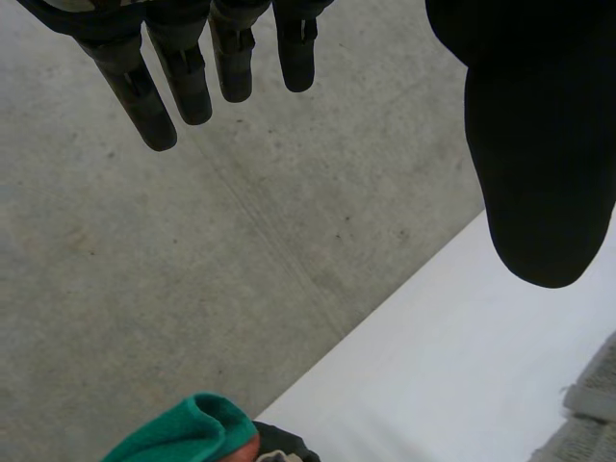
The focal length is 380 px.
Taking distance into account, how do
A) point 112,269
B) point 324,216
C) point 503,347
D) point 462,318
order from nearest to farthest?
point 503,347 < point 462,318 < point 112,269 < point 324,216

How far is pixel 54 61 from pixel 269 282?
0.497 meters

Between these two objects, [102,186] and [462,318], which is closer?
[462,318]

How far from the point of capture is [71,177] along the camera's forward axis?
0.587 metres

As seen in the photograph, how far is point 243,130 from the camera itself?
26.49 inches

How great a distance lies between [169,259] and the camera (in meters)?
0.619

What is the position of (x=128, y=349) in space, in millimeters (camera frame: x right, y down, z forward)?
(-283, 182, 590)

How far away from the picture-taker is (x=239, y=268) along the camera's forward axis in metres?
0.650

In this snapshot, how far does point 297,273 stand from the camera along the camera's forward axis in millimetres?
679

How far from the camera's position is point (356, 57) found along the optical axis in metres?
0.751

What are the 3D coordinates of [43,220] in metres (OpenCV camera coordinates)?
(-0.404, -0.020, 0.571)

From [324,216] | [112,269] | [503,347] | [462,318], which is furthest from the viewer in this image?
[324,216]

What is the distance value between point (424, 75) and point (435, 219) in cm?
30.7

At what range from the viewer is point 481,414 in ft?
1.087

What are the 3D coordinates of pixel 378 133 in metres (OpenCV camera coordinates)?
(0.138, -0.201, 0.750)

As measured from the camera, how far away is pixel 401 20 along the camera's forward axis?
789 mm

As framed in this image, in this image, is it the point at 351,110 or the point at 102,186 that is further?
the point at 351,110

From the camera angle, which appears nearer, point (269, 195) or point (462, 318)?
point (462, 318)

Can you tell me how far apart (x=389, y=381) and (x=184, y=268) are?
1.202 feet

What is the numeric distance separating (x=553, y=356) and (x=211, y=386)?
1.627 ft

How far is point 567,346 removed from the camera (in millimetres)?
336

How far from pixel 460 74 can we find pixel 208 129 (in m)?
0.559

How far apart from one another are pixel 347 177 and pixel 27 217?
0.530 metres
